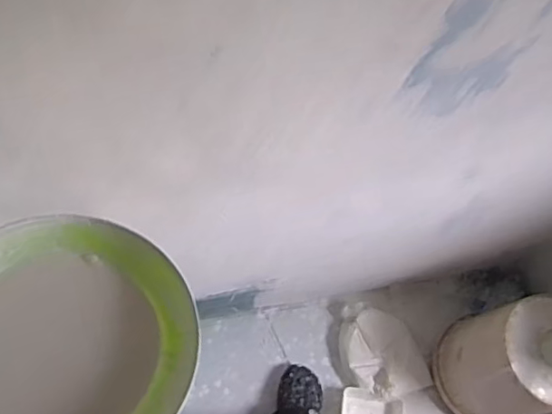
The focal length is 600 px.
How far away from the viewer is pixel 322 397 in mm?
1604

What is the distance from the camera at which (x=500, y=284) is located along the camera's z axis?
6.531 ft

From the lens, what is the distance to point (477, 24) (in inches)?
23.44

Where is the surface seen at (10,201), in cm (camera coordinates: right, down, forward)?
(-31.1, -0.6, 71.4)

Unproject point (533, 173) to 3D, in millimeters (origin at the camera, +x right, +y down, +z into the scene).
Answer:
(444, -58, 1008)

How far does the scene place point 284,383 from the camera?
5.342 feet

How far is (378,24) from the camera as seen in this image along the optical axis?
0.564 meters

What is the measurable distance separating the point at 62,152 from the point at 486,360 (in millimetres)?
1302

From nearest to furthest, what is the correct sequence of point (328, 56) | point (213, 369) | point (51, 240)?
1. point (51, 240)
2. point (328, 56)
3. point (213, 369)

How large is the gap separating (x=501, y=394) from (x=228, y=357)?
2.452 ft

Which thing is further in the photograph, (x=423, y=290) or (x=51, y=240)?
(x=423, y=290)

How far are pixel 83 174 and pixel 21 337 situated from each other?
231mm

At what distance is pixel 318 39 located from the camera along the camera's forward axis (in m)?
0.567

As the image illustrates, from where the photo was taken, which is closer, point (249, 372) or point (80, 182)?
point (80, 182)

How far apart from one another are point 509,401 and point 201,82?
1378 mm

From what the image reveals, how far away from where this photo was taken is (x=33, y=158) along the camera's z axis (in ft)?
2.160

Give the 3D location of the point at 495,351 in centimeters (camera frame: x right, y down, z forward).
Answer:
(58.2, 38.2, 155.1)

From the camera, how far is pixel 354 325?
5.558 ft

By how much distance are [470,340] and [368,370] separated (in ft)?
0.962

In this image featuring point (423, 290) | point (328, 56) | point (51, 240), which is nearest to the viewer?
point (51, 240)

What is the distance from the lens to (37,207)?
0.730 meters

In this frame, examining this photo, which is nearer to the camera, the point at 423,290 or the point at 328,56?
the point at 328,56

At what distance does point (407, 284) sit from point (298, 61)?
132.4 cm
